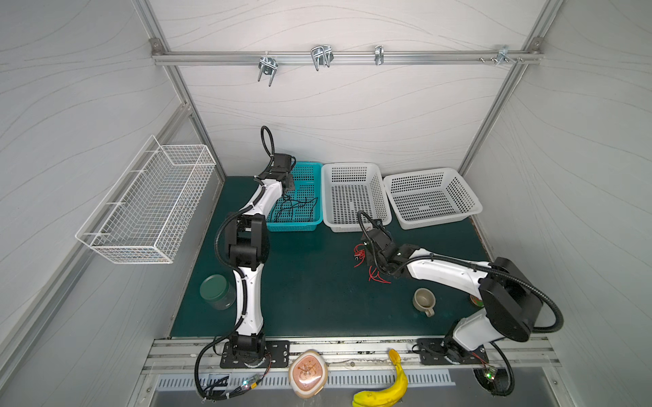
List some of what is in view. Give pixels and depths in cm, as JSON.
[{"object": "olive ceramic cup", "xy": [424, 299], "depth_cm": 85.5}, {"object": "round wooden toy face", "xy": [308, 366], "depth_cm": 70.8}]
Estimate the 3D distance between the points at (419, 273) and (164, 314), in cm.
82.5
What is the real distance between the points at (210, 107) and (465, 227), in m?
1.151
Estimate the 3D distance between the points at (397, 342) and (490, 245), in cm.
60.0
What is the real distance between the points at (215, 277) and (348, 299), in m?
0.445
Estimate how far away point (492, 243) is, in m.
1.062
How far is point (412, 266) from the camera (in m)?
0.605
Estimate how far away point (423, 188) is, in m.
1.085
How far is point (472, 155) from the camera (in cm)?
115.2
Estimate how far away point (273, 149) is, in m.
0.844
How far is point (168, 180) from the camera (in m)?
0.781
